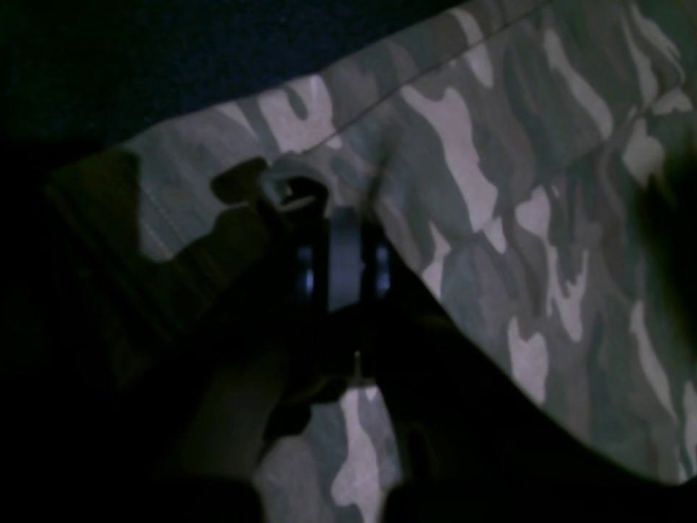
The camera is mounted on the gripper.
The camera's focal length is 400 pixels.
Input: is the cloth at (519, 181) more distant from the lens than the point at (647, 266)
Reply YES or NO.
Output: NO
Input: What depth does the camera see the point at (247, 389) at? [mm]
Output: 66 mm
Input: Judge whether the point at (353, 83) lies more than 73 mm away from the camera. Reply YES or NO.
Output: YES
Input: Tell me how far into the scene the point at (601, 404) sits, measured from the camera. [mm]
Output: 172 mm
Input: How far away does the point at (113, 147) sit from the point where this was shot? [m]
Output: 0.123 m
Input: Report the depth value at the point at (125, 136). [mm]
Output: 125 mm
